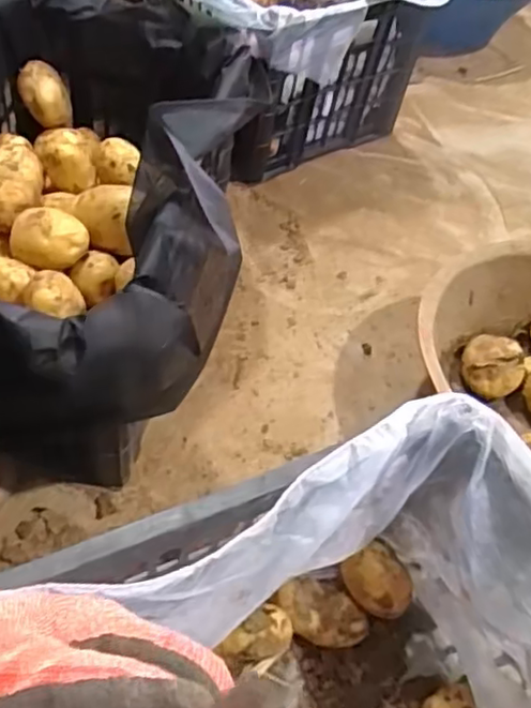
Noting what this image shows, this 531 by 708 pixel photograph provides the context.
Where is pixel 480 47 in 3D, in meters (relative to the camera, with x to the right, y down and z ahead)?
(0.448, -0.646, 1.403)

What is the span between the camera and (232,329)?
2.984ft

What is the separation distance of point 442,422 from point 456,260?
0.400 m

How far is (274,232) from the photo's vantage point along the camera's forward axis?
1.024 m

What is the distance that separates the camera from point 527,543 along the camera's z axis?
0.524 meters

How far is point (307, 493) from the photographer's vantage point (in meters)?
0.506

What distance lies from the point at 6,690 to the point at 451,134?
4.106 ft

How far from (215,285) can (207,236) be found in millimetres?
47

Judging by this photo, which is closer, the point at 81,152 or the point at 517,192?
the point at 81,152

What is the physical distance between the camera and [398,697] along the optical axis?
67.9cm

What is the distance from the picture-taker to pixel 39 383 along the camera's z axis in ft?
1.901

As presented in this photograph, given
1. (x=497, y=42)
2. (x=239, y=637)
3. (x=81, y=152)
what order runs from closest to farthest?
(x=239, y=637) < (x=81, y=152) < (x=497, y=42)

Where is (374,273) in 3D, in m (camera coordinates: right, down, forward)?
(0.158, -0.122, 1.009)

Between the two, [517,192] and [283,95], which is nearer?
[283,95]

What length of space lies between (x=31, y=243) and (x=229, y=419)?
31.4 cm

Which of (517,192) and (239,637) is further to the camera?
(517,192)

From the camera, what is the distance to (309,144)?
1.115 m

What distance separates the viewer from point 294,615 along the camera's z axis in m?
0.659

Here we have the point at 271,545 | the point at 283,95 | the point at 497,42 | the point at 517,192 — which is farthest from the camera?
the point at 497,42

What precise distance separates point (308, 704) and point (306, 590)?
0.104 meters

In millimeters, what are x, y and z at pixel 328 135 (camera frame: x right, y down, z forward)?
(104, -373, 1126)

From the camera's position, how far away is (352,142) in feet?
3.861

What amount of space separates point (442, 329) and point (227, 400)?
0.293 m
